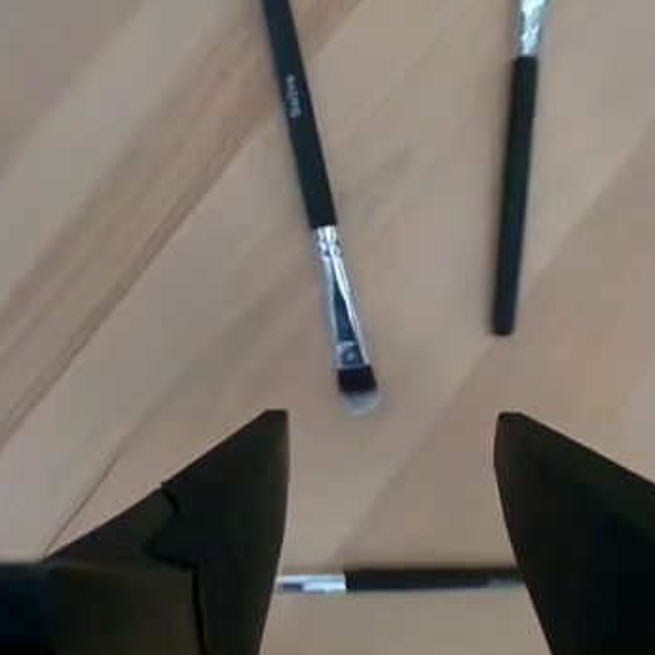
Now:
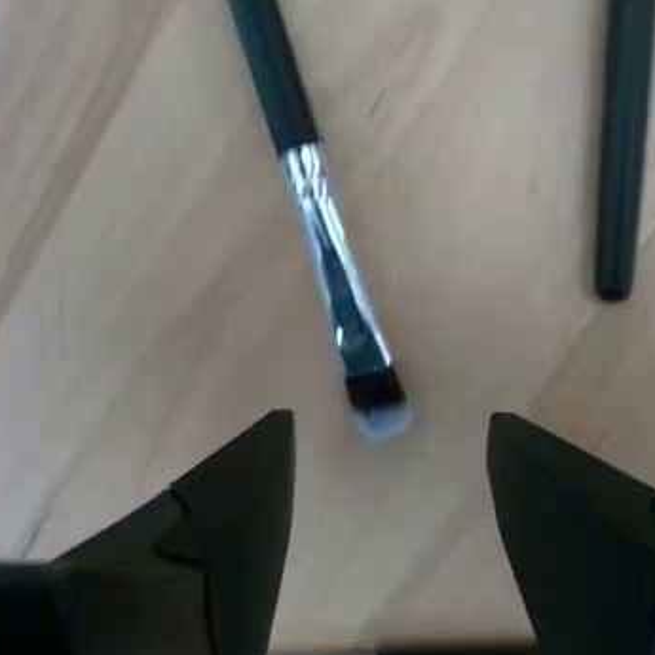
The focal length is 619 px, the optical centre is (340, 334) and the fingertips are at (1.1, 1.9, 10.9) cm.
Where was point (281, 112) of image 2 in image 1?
[317, 201]
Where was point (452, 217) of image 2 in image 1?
[410, 277]
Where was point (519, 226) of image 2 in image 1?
[445, 288]
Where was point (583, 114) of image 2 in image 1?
[488, 225]
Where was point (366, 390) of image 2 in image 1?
[350, 381]
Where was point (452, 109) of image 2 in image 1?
[412, 215]
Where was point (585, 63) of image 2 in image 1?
[490, 197]
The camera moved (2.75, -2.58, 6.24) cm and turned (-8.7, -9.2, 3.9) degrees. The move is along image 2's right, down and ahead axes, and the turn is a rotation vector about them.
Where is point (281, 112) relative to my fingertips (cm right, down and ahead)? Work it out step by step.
In image 1: (317, 201)
Lens distortion: small
Corrected for the turn = (317, 201) rotated by (8.7, 9.2, -3.9) degrees = (405, 96)
Disparity in x = 405 - 281 = 124 px
Pixels from centre = 405 - 340 = 65 px
Depth = (focal length · move right - pixels from centre · move ahead) / disparity = (619 · 2.75 - 65 · 6.24) / 124 = (1702.25 - 405.6) / 124 = 1296.65 / 124 = 10.5 cm
Right of the camera = (x - centre x) · depth / focal length = (281 - 340) · 10.5 / 619 = -1.0 cm
Down from the camera = (y - centre y) · depth / focal length = (112 - 334) · 10.5 / 619 = -3.8 cm
Offset = (right, down, depth) - fingertips = (-1.0, -3.8, 10.5) - (1.1, 1.9, 10.9) = (-2.1, -5.7, -0.4) cm
Between the fingers? no
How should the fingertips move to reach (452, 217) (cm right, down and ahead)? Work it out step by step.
In image 1: (410, 277)
Lens distortion: small
Corrected for the turn = (410, 277) rotated by (8.7, 9.2, -3.9) degrees = (509, 168)
Disparity in x = 509 - 452 = 57 px
Pixels from centre = 509 - 340 = 169 px
Depth = (focal length · move right - pixels from centre · move ahead) / disparity = (619 · 2.75 - 169 · 6.24) / 57 = (1702.25 - 1054.56) / 57 = 647.69 / 57 = 11.4 cm
Right of the camera = (x - centre x) · depth / focal length = (452 - 340) · 11.4 / 619 = 2.1 cm
Down from the camera = (y - centre y) · depth / focal length = (217 - 334) · 11.4 / 619 = -2.2 cm
Offset = (right, down, depth) - fingertips = (2.1, -2.2, 11.4) - (1.1, 1.9, 10.9) = (1.0, -4.1, 0.5) cm
Between the fingers? no
